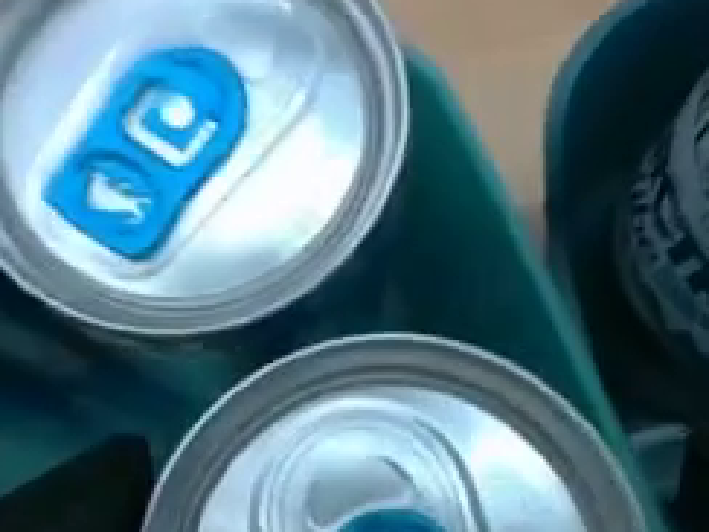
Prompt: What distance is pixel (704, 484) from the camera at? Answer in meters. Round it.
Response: around 0.10 m

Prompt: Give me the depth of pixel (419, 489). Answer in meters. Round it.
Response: around 0.10 m

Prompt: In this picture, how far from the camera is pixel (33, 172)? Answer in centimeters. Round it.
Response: around 11 cm

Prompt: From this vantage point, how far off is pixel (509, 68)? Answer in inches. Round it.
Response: around 10 in

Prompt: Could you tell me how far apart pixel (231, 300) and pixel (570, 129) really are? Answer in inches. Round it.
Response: around 4 in

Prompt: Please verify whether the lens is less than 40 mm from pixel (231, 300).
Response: no

